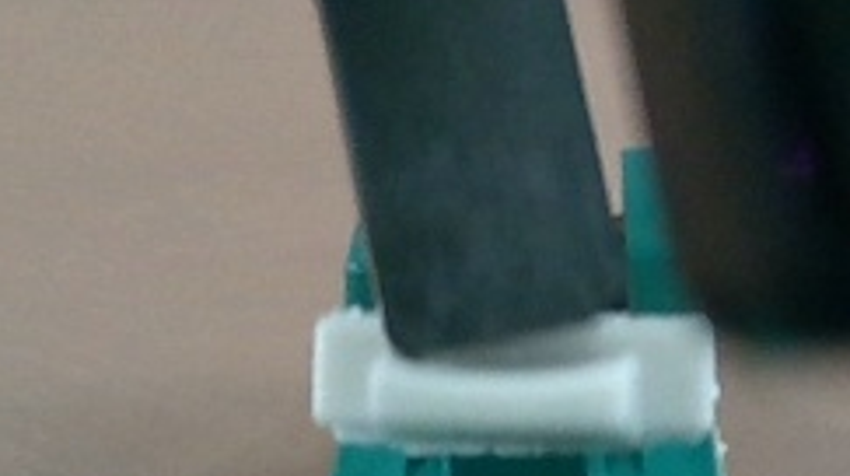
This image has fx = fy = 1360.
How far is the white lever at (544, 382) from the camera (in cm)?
12.4
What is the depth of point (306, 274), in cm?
24.6
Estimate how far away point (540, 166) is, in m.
0.120
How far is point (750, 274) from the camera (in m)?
0.069
